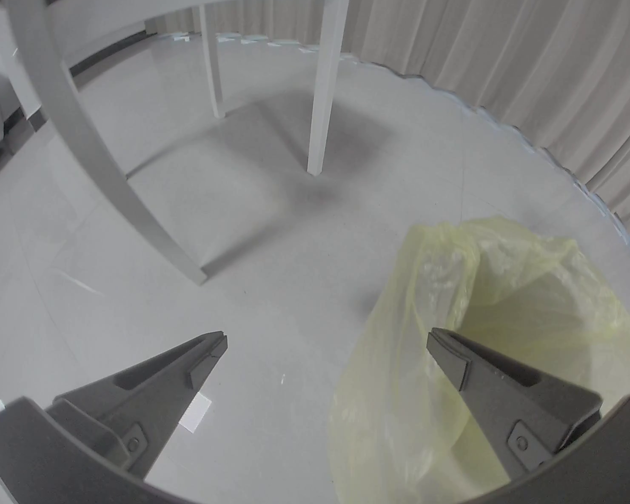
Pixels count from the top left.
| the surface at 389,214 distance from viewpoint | 0.476 metres |
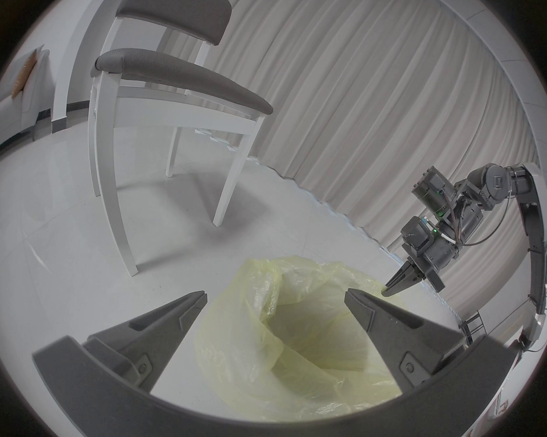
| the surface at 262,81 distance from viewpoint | 1.001 metres |
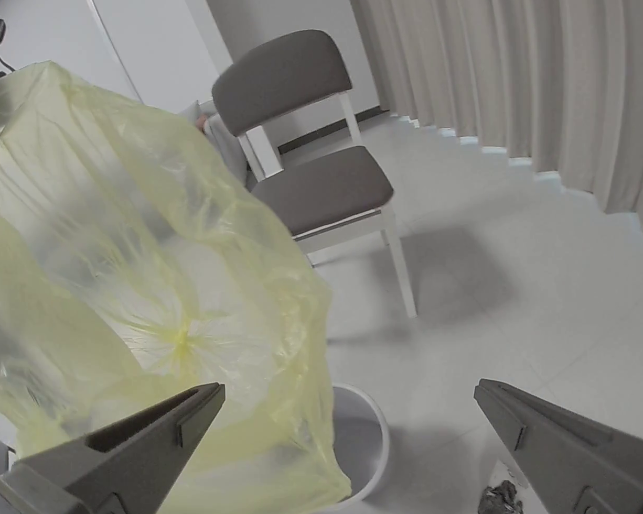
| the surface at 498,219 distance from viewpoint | 0.940 metres |
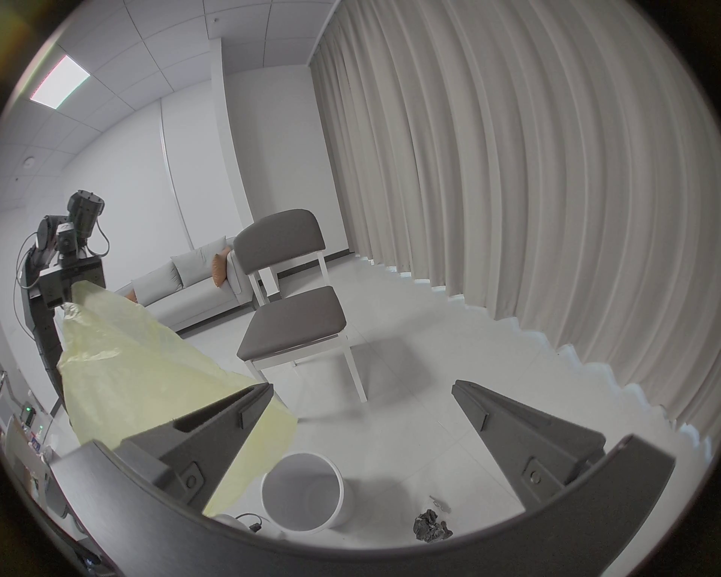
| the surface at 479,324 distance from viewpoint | 1.050 metres |
